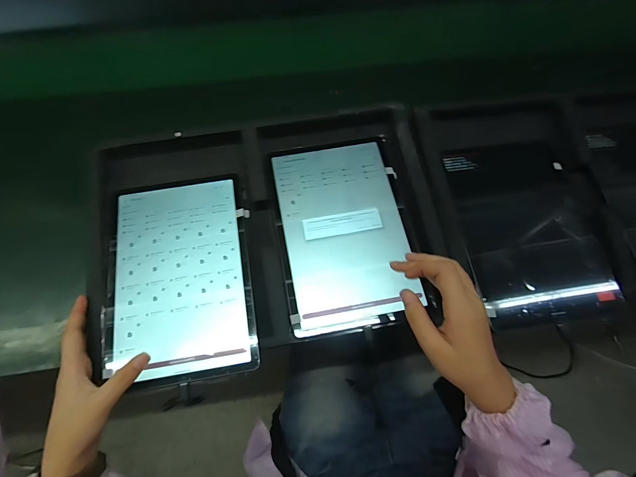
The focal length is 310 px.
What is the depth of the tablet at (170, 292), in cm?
36.9
